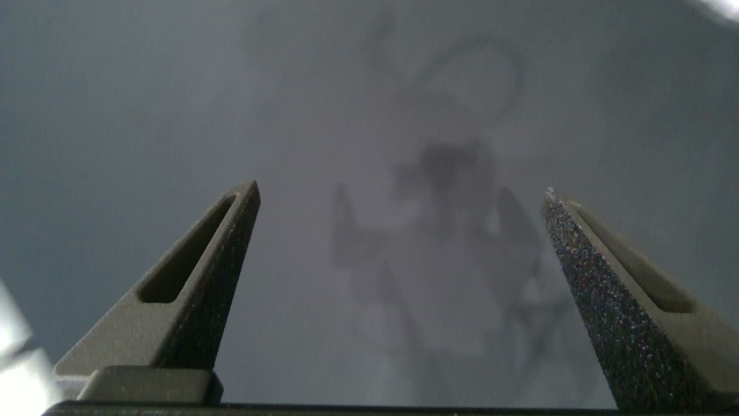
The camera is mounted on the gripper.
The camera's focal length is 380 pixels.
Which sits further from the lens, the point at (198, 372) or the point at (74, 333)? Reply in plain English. Comparing how far the point at (74, 333) and the point at (198, 372) are from the camera, the farther is the point at (74, 333).
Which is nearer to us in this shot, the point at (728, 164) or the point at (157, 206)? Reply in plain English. In the comparison between the point at (728, 164) and the point at (157, 206), the closer to the camera is the point at (728, 164).
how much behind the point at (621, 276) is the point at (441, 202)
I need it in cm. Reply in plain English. Relative to the point at (621, 276), the point at (441, 202) is further back by 15.1 cm.
